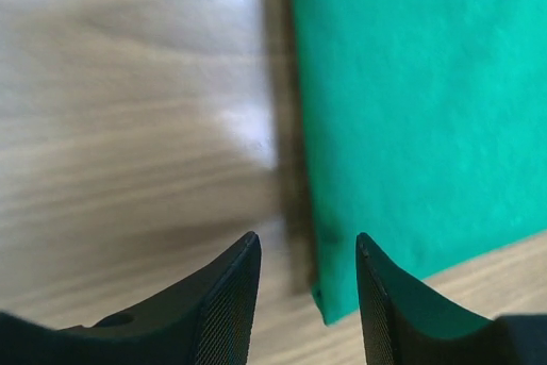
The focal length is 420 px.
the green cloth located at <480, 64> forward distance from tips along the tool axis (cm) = 6.7
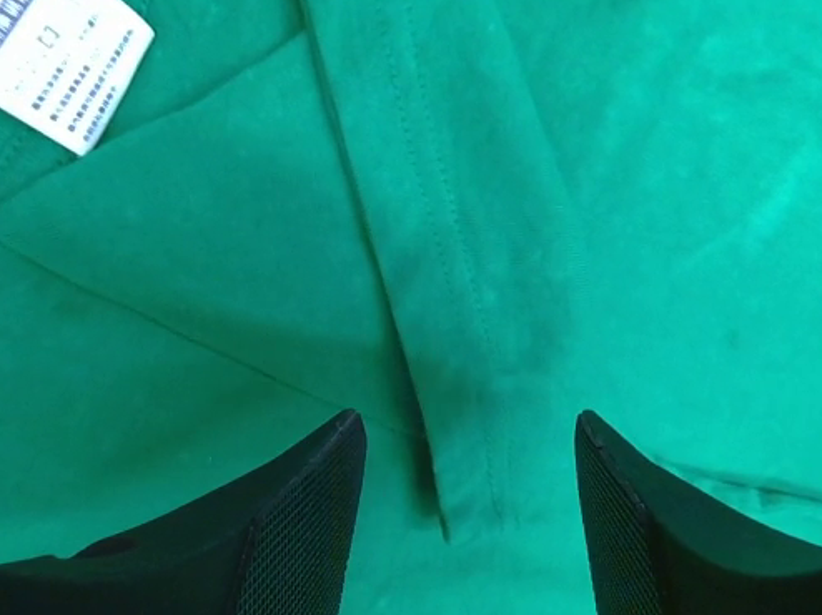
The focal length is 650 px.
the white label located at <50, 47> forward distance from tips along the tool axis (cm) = 4.0
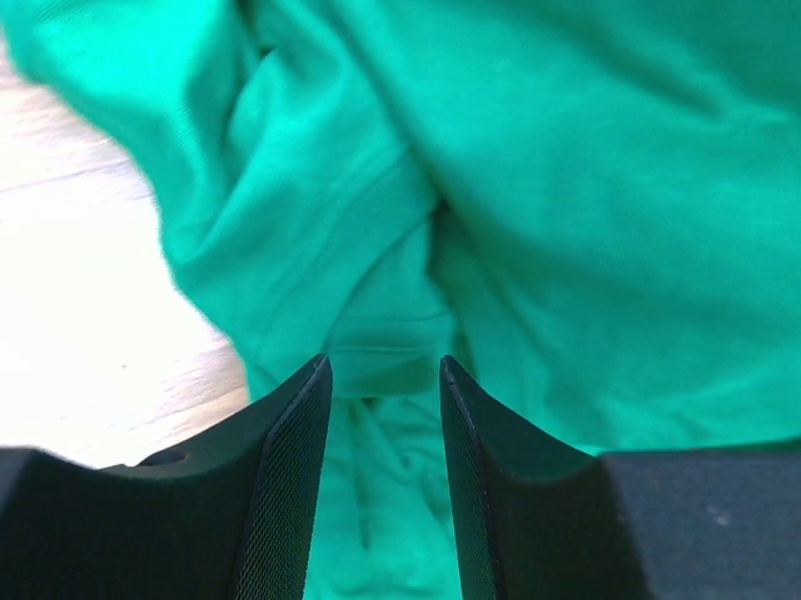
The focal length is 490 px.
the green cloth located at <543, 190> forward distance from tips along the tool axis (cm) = 2.1
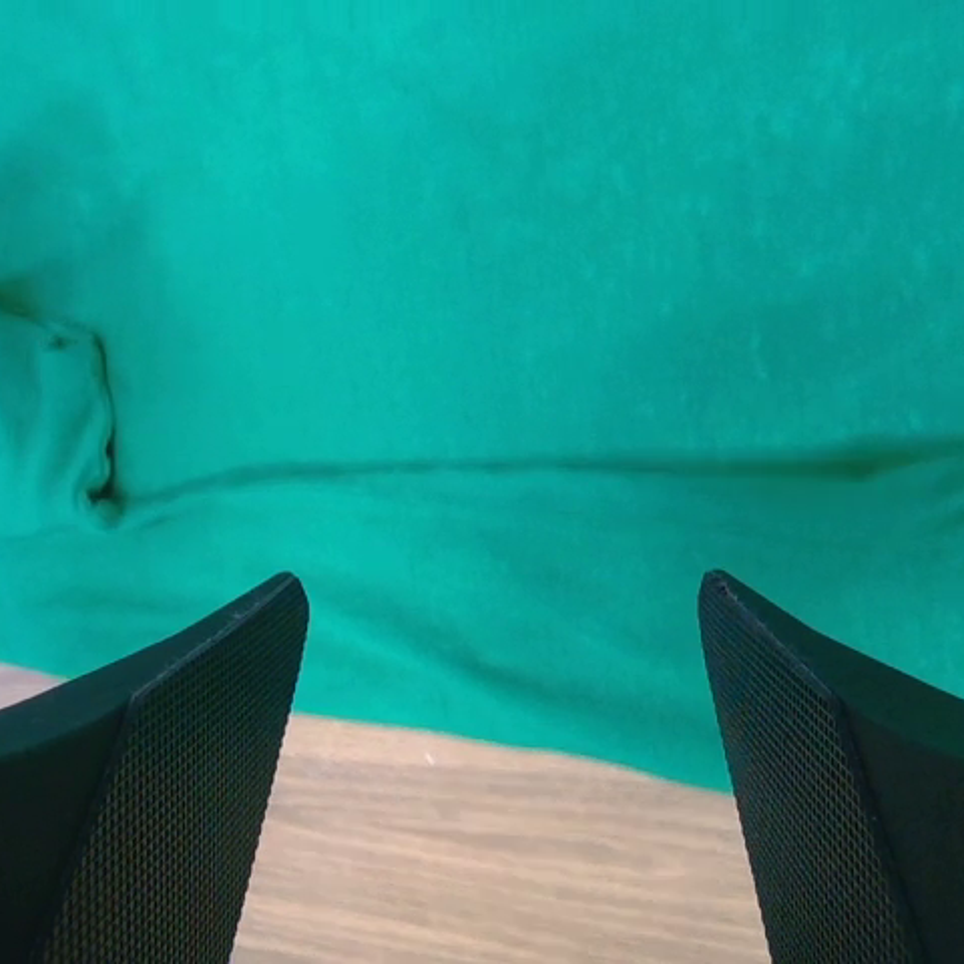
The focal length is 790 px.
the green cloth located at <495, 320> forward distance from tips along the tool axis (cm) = 11.7
